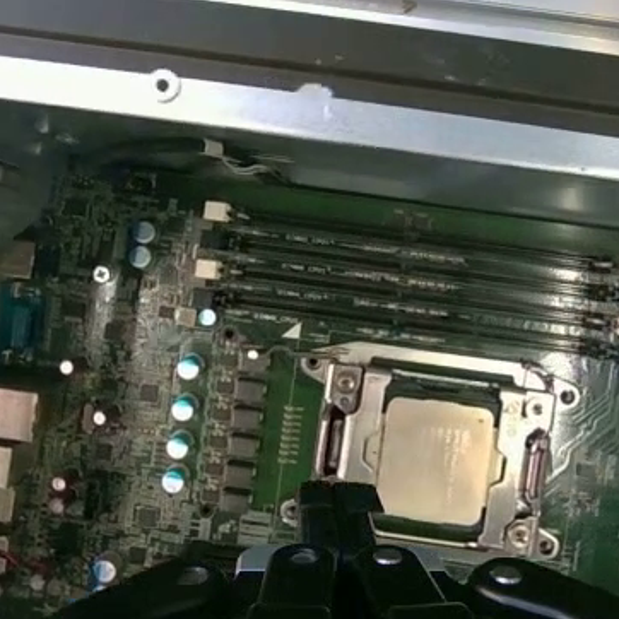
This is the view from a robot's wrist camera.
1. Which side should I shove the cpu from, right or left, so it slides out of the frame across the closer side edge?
left
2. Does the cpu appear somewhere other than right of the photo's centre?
no
